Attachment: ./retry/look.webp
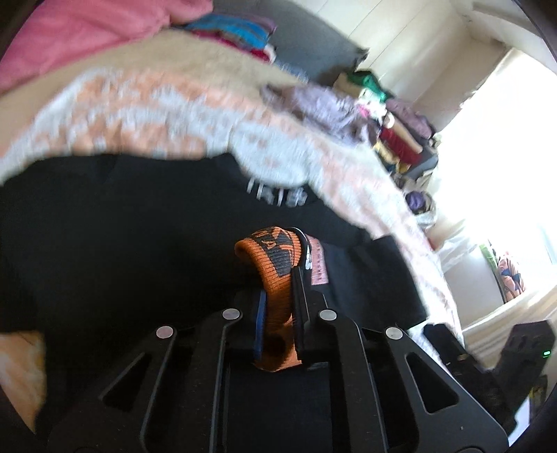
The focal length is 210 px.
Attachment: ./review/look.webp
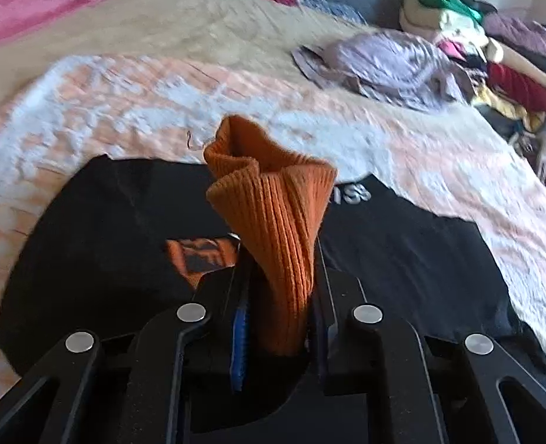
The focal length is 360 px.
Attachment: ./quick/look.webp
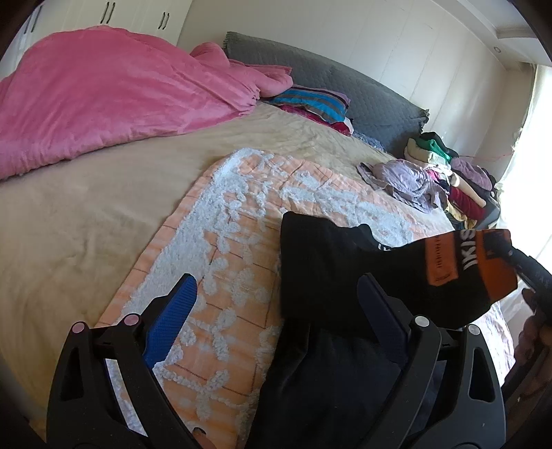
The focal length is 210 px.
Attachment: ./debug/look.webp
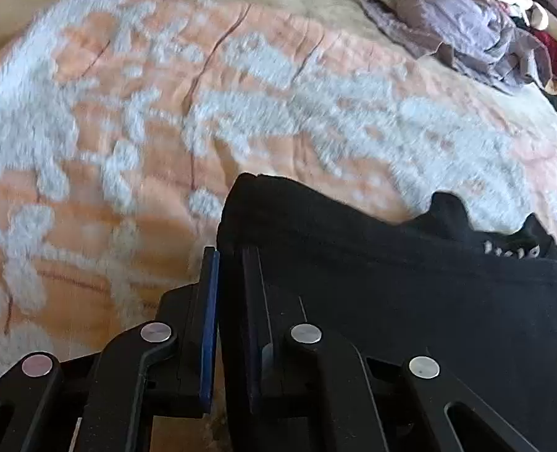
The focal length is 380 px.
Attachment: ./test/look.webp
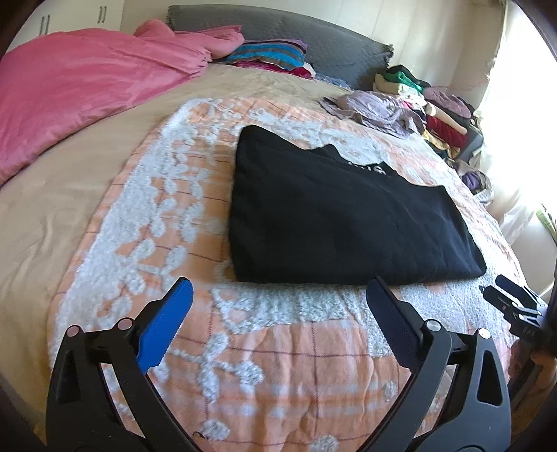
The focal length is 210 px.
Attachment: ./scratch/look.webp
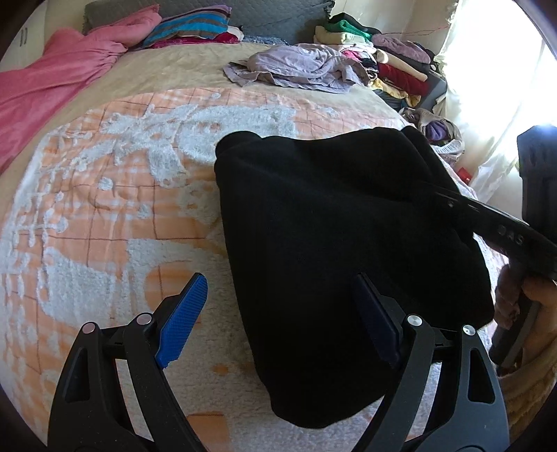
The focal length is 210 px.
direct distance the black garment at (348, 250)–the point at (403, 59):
181.7 cm
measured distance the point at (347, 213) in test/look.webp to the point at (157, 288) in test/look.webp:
19.6 cm
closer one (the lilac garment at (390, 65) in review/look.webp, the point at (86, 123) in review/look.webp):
the point at (86, 123) in review/look.webp
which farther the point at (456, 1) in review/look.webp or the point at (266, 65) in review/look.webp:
the point at (456, 1) in review/look.webp
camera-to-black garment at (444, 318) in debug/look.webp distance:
17.4 cm
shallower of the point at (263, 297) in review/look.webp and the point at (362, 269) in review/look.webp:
the point at (263, 297) in review/look.webp
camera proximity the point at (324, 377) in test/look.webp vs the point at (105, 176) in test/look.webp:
the point at (324, 377) in test/look.webp
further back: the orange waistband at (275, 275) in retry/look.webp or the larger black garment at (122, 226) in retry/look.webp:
the larger black garment
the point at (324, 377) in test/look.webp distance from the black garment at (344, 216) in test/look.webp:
15.5 cm
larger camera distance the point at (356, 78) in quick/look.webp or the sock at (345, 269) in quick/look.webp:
the point at (356, 78) in quick/look.webp
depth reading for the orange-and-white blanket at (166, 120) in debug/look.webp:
21.2 cm
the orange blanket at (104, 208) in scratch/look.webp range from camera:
17.6 cm
